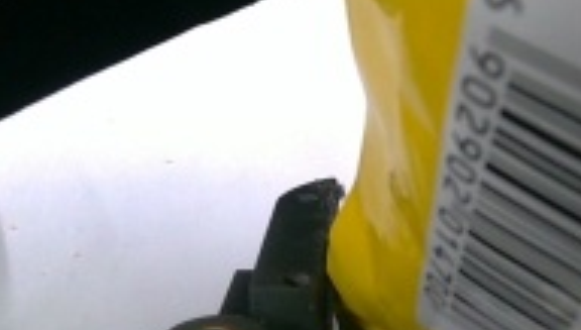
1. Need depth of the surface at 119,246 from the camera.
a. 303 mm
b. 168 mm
a
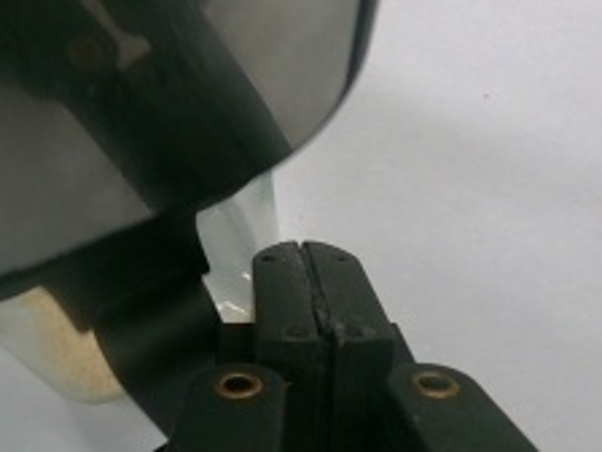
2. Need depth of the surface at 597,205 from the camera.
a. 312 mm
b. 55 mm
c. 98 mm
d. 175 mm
d
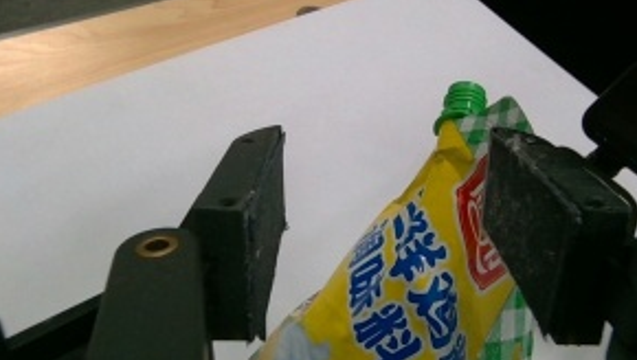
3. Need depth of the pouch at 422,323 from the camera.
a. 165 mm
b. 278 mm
a
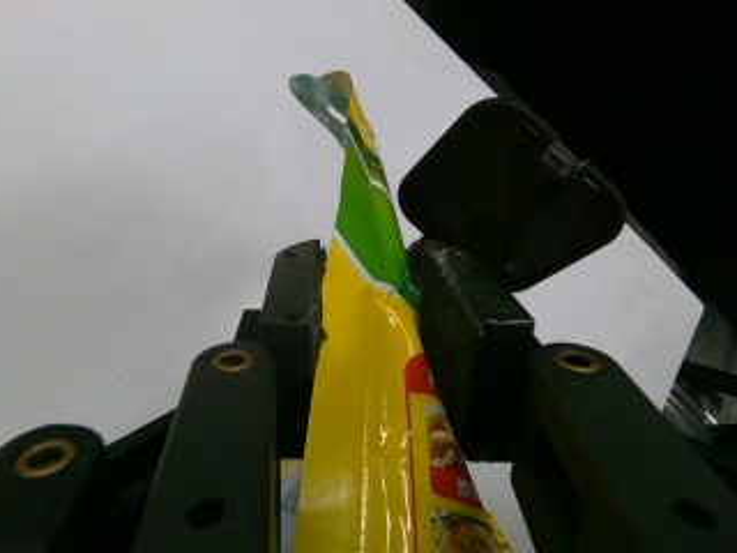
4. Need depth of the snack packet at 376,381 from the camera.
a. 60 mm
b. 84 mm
b
